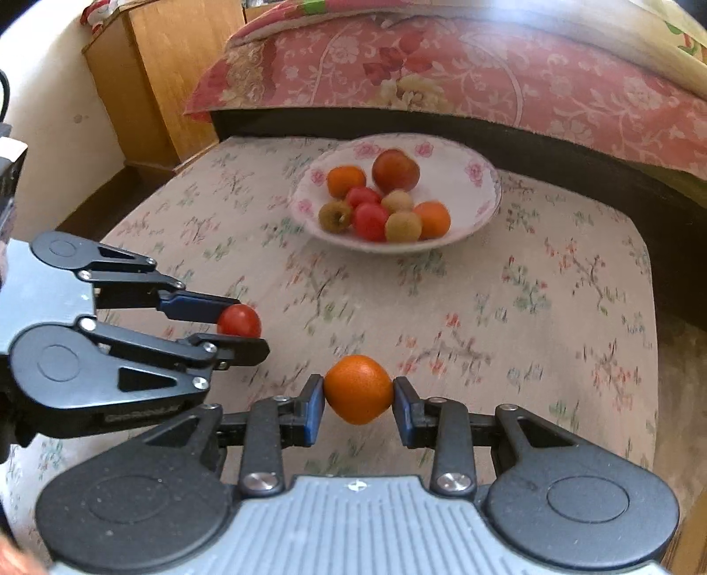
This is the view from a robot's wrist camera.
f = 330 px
[request] Compute the depth difference, the wooden cabinet seen at (176, 75) minus the rose-patterned plate seen at (477, 181).
(A) 331 mm
(B) 513 mm
[reply] A
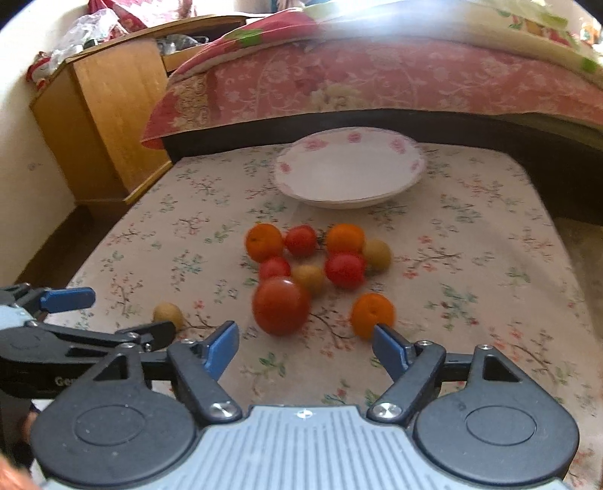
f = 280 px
[request] Compute the depth difference, the point at (238, 262) minus the big red tomato seen at (281, 305).
(A) 41 mm
(B) 20 mm
(C) 84 mm
(D) 174 mm
[reply] C
